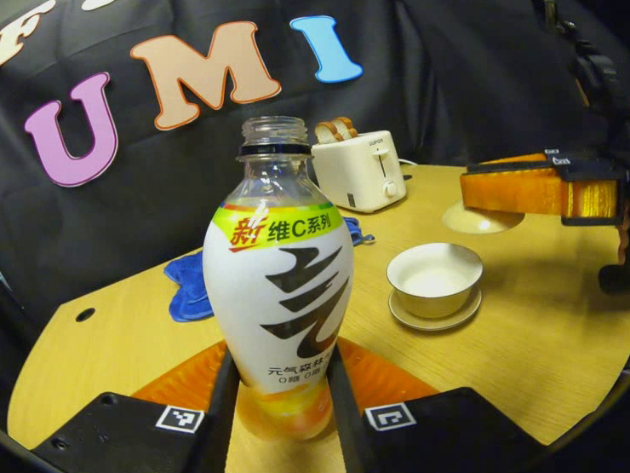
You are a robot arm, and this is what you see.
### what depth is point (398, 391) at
The estimated depth of point (398, 391) from the camera is 8.7cm.

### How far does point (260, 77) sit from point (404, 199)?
A straight line from point (404, 199) to point (260, 77) would be 53.3cm long.

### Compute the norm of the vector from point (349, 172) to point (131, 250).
The straight-line distance between point (349, 172) and point (131, 250) is 59.3cm.

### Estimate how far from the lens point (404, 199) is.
The camera depth at point (404, 199) is 56.8cm.

